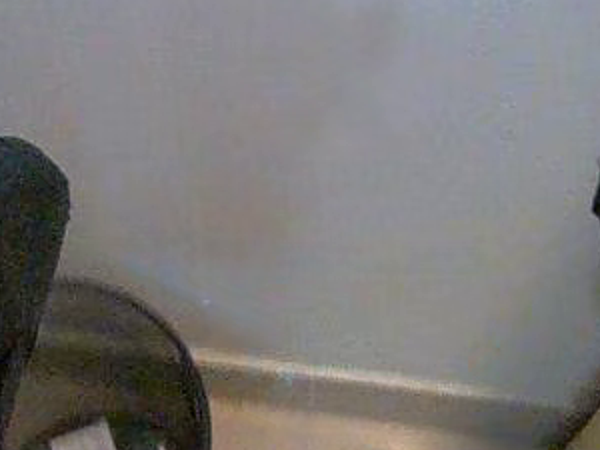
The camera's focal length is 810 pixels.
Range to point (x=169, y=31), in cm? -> That's 43.1 cm.
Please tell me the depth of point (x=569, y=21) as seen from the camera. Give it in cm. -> Looks like 39.6 cm.
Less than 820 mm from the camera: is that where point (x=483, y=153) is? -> Yes
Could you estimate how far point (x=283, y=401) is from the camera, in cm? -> Estimated at 86.1 cm.
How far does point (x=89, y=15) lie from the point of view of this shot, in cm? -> It's 42.7 cm away.
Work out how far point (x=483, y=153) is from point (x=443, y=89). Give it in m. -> It's about 0.061 m.
